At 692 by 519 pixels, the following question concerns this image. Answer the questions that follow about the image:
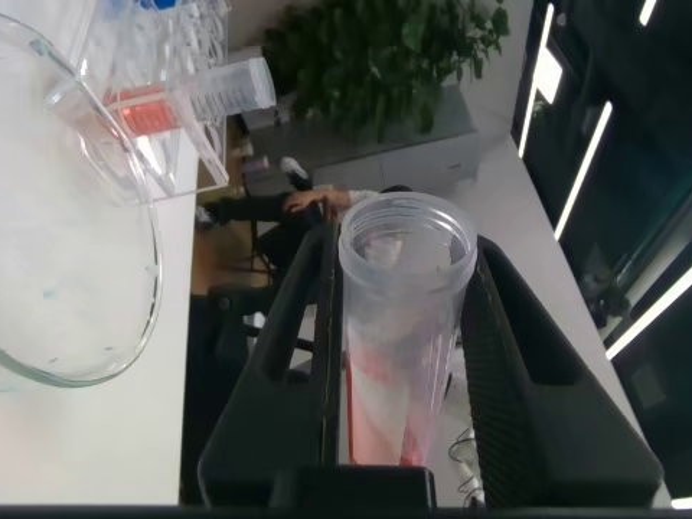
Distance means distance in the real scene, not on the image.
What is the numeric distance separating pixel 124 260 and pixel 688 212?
13.819 ft

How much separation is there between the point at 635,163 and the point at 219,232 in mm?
3610

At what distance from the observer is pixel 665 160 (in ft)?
12.29

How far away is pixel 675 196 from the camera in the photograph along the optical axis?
11.570ft

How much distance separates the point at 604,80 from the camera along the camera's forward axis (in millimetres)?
4220

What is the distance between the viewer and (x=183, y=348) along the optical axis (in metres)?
0.37

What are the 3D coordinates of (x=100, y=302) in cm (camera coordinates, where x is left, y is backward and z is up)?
(14.5, -28.0, -2.5)

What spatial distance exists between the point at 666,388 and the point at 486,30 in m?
3.62

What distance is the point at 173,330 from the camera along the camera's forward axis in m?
0.36

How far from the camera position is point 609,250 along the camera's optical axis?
14.553ft

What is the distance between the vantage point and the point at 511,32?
3.57 meters

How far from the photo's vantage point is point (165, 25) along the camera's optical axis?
0.39m

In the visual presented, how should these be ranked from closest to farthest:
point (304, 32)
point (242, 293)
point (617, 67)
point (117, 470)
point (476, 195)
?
point (117, 470), point (242, 293), point (304, 32), point (476, 195), point (617, 67)

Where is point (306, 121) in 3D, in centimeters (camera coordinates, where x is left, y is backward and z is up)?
(29.1, -350.9, 102.4)

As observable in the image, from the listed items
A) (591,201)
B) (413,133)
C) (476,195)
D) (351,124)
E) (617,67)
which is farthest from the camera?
(591,201)

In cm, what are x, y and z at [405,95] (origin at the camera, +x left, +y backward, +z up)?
(-37.7, -292.3, 102.2)

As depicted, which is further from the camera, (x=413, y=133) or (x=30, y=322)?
(x=413, y=133)

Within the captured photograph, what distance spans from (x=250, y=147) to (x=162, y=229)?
3086mm

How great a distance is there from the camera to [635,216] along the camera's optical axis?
4.11 m

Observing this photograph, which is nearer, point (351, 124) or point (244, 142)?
point (351, 124)

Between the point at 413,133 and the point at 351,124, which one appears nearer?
the point at 351,124

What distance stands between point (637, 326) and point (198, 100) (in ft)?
16.75

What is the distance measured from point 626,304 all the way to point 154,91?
495.4 cm
